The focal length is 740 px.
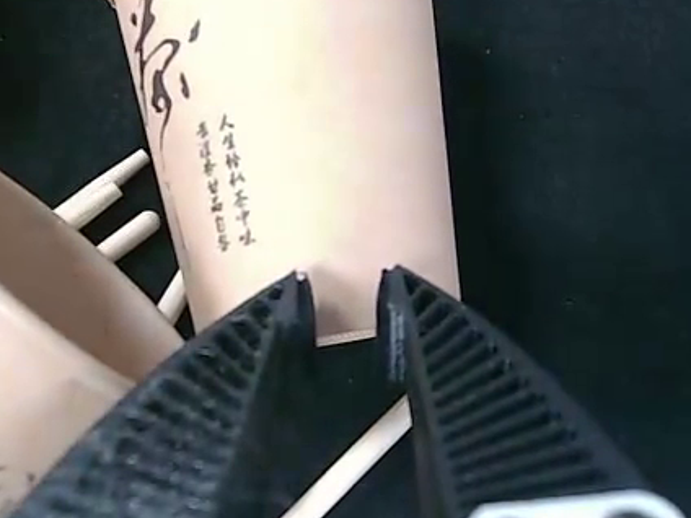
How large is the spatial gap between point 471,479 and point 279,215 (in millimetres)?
55

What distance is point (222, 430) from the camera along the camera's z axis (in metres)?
0.095

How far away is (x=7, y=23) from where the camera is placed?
0.196 m

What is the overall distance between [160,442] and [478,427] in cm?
3.9

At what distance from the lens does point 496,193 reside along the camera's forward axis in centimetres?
18.5

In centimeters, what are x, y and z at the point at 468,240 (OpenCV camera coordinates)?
(3.0, -0.5, 18.1)

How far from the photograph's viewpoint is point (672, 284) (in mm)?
178

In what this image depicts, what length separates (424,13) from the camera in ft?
0.451

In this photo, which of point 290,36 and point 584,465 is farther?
point 290,36

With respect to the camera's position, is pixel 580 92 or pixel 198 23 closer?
pixel 198 23

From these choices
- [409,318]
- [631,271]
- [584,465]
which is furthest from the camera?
[631,271]

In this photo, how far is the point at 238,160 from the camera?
0.407ft

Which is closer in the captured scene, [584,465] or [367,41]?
[584,465]

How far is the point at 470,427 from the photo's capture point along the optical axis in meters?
0.095

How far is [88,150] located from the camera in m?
0.186

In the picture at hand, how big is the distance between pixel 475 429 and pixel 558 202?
103 mm

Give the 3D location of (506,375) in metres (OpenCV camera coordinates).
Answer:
(0.022, 0.016, 0.103)

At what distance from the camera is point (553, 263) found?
18.0 cm

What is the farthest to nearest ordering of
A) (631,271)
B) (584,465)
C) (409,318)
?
(631,271) → (409,318) → (584,465)

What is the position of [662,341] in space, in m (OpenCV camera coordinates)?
(0.075, 0.019, 0.175)

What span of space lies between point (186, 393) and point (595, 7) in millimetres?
161

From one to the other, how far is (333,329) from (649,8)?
0.139 m

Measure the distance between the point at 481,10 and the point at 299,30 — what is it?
0.309 feet
